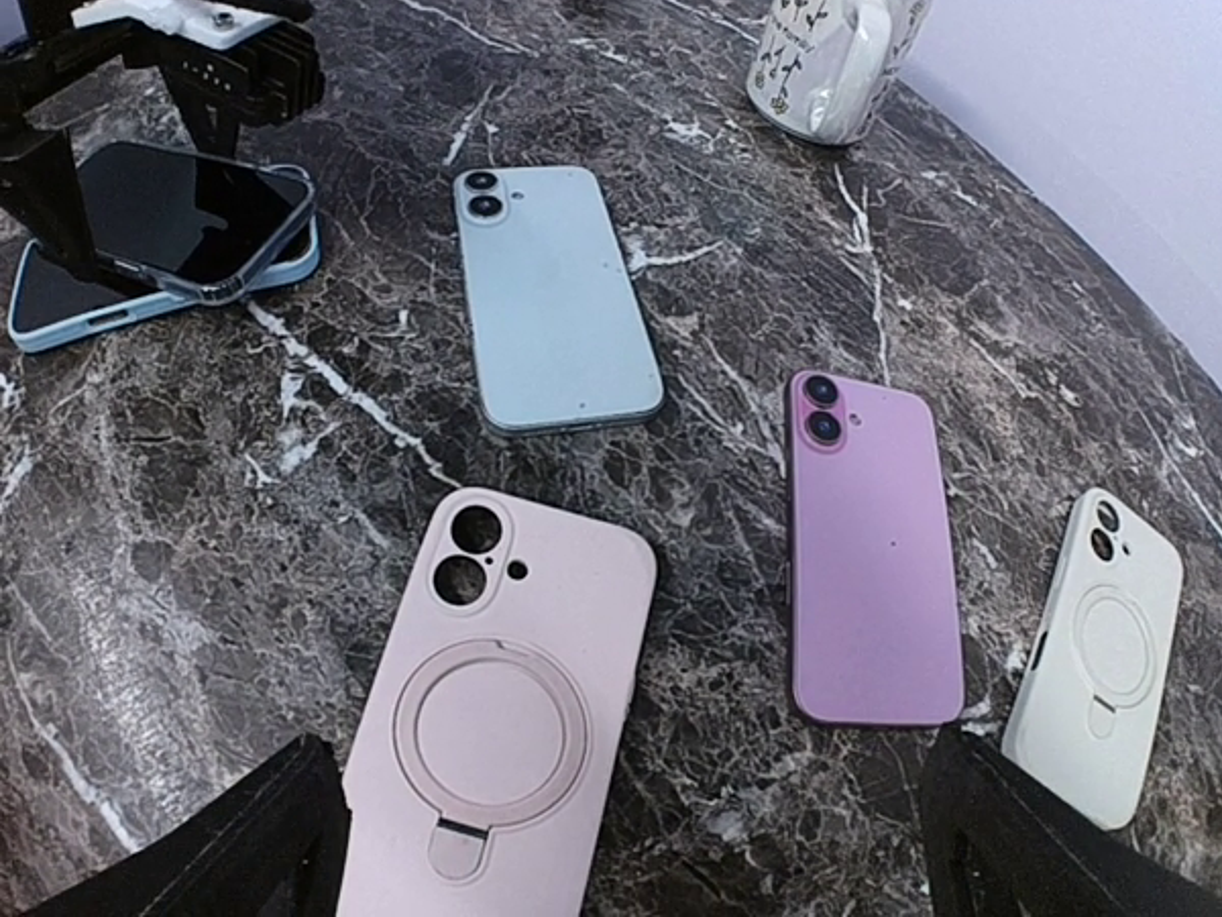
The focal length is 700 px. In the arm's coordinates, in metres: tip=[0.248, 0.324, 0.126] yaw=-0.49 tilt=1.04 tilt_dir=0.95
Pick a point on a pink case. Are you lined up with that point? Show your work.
Pink case: at (481, 763)
Where the gripper would land if lowered straight down: (557, 808)
Gap right in the image ~ -0.022 m
Gap up in the image ~ 0.012 m
Image right, in the arm's axes = (cos(yaw), sin(yaw)) = (cos(-0.49), sin(-0.49)) = (0.882, -0.471)
Image up, in the arm's axes = (-sin(yaw), cos(yaw)) = (0.471, 0.882)
Move = gap right * image right + gap up * image up = -0.022 * (0.882, -0.471) + 0.012 * (0.471, 0.882) = (-0.014, 0.021) m
Goal = tip + move = (0.248, 0.324) + (-0.014, 0.021) = (0.234, 0.345) m
Length of the move = sqrt((-0.014)**2 + 0.021**2) = 0.025 m
Lined up (within 0.02 m)? 0.025 >= 0.02, so no
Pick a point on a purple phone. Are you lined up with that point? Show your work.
Purple phone: at (870, 579)
Where the gripper would land if lowered straight down: (557, 808)
Gap right in the image ~ 0.111 m
Gap up in the image ~ 0.079 m
Image right, in the arm's axes = (cos(yaw), sin(yaw)) = (cos(-0.49), sin(-0.49)) = (0.882, -0.471)
Image up, in the arm's axes = (-sin(yaw), cos(yaw)) = (0.471, 0.882)
Move = gap right * image right + gap up * image up = 0.111 * (0.882, -0.471) + 0.079 * (0.471, 0.882) = (0.135, 0.017) m
Goal = tip + move = (0.248, 0.324) + (0.135, 0.017) = (0.383, 0.341) m
Length of the move = sqrt(0.135**2 + 0.017**2) = 0.136 m
Lined up (within 0.02 m)? 0.136 >= 0.02, so no
